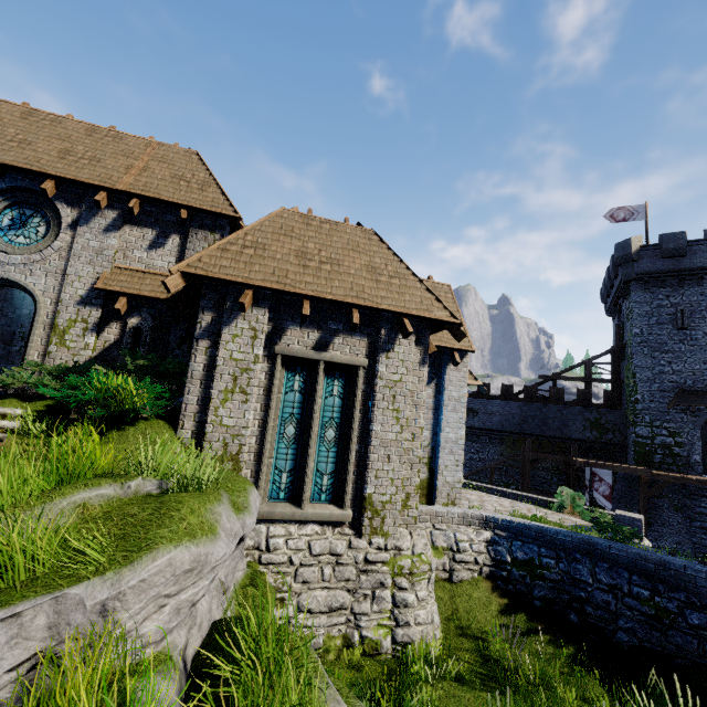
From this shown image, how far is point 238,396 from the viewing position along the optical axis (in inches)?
316

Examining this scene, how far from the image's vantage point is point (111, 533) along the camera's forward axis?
11.9ft

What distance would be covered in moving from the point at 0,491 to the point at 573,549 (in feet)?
41.2

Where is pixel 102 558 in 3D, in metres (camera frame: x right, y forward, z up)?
(-2.29, 3.22, -1.87)

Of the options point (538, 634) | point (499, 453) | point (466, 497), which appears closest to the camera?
point (538, 634)

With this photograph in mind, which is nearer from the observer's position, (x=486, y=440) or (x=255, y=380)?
(x=255, y=380)

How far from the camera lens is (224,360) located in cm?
804

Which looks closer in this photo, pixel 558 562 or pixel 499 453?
pixel 558 562

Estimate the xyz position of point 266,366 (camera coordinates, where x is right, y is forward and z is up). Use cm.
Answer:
(-208, 848, -30)

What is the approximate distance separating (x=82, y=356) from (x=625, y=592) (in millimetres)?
15227

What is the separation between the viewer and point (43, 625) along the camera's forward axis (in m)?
2.82

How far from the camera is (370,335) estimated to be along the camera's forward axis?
30.5 ft

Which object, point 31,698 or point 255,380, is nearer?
point 31,698

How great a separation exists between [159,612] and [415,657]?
676 cm

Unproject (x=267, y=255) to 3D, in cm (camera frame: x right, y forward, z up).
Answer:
(-218, 902, 249)

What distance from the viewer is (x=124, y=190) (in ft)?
34.0

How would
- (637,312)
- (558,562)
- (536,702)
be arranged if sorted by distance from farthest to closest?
(637,312), (558,562), (536,702)

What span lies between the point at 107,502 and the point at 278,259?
650 cm

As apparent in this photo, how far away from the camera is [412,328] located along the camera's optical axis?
30.9 feet

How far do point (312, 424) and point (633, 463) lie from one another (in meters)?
27.8

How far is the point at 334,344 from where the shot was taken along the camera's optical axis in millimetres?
9000

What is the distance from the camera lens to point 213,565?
3932 millimetres

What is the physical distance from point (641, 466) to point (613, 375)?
30.4 ft
